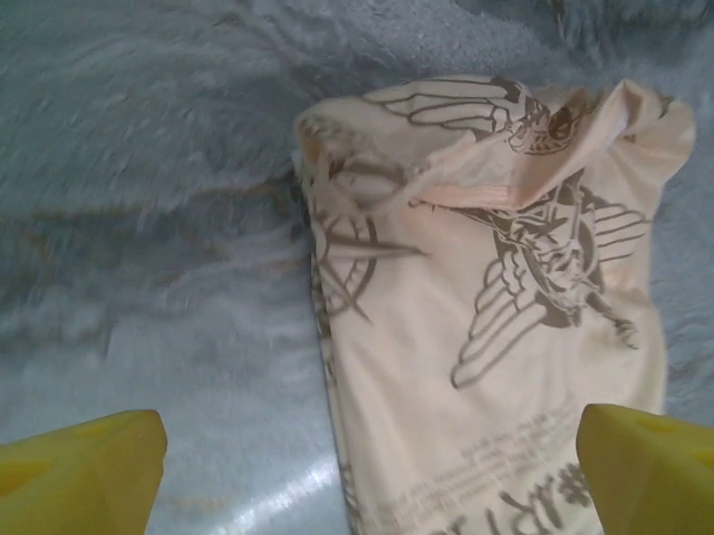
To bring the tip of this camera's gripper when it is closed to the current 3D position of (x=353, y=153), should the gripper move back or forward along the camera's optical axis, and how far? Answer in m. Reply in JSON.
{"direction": "forward", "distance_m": 0.060}

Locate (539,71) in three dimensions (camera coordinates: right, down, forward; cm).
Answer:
(11.3, -12.5, 27.6)

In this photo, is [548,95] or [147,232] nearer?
[147,232]

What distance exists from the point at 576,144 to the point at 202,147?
0.589ft

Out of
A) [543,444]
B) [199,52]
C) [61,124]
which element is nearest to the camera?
[61,124]

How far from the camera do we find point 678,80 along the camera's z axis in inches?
12.50

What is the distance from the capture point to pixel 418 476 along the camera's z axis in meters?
0.215

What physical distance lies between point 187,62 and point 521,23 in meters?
0.203

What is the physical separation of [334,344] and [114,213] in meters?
0.116

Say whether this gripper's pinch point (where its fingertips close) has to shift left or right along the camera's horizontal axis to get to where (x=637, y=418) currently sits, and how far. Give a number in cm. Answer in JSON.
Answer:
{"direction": "right", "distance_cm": 5.0}

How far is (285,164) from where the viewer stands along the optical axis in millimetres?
221

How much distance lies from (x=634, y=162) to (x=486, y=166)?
3.79 inches

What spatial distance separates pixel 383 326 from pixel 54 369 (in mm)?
143

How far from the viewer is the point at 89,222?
191 mm

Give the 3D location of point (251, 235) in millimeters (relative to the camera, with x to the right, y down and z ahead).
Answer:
(-54, -16, 214)

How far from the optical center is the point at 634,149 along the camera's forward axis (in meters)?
0.242

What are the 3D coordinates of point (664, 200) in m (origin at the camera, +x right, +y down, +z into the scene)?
(0.214, -0.048, 0.307)

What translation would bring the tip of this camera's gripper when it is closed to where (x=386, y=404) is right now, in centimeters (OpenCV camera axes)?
(1.0, 2.9, 11.4)

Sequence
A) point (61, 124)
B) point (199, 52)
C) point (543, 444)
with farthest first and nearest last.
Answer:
point (543, 444) → point (199, 52) → point (61, 124)

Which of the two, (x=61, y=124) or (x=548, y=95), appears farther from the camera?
(x=548, y=95)

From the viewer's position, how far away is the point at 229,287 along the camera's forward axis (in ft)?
0.687

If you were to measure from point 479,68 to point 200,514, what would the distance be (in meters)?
0.282

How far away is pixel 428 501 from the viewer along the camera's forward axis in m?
0.219

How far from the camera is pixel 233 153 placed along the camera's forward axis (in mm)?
213

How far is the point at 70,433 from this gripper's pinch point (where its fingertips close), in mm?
57

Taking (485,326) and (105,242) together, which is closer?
(105,242)

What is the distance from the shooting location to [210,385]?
8.05 inches
